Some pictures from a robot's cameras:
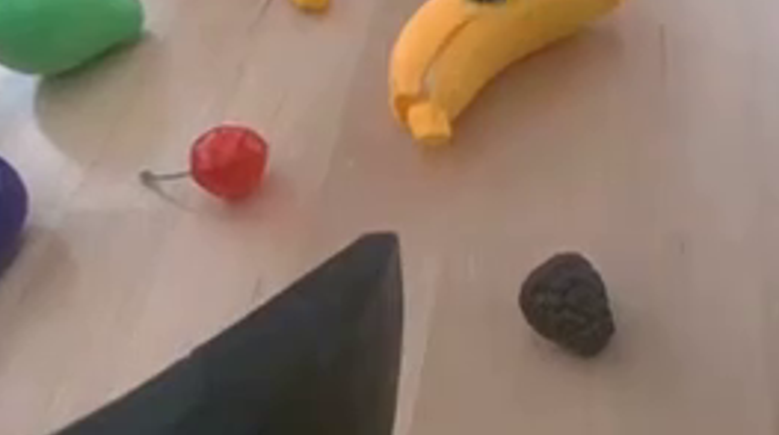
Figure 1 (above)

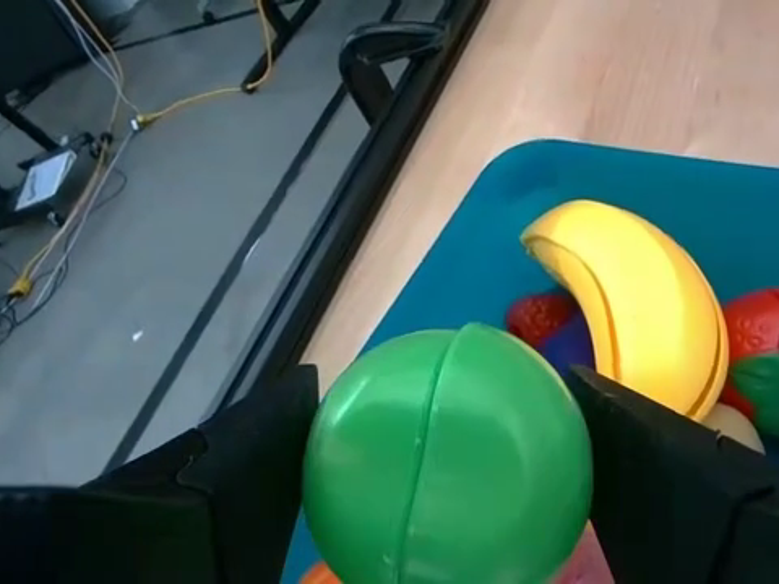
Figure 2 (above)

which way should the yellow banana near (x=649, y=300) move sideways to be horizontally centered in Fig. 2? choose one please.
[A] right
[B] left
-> B
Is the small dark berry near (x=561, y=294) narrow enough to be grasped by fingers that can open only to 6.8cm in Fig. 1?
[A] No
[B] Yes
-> B
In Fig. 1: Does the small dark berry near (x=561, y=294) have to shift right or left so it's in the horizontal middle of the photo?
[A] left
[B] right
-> A
